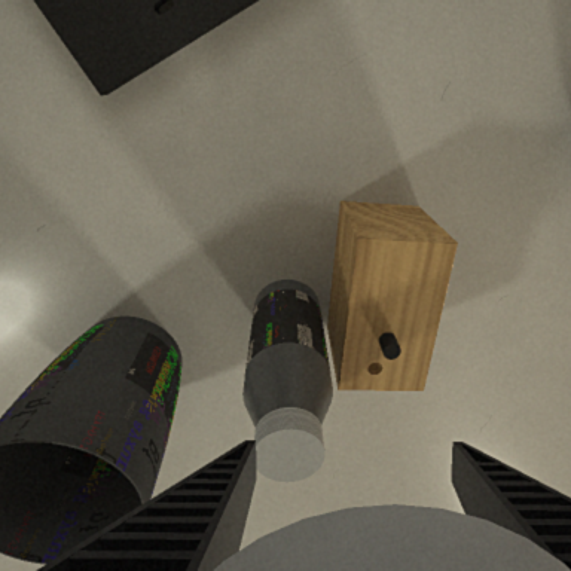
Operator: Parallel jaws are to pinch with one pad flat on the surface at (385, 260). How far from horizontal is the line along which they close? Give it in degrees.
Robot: 90
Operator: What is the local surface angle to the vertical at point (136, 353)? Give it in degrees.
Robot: 4
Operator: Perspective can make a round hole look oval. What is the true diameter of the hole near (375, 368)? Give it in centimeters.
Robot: 0.8
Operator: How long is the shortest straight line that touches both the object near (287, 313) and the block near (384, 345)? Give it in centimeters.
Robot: 0.6
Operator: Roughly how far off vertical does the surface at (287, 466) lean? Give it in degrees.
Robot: 90
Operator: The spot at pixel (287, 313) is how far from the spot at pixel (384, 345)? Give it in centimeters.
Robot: 5.9
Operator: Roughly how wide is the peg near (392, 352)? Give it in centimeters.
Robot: 0.9
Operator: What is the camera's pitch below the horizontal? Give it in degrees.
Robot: 65
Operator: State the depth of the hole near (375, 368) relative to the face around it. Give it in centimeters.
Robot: 0.4
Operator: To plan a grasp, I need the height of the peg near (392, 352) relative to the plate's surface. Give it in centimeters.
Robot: 1.2
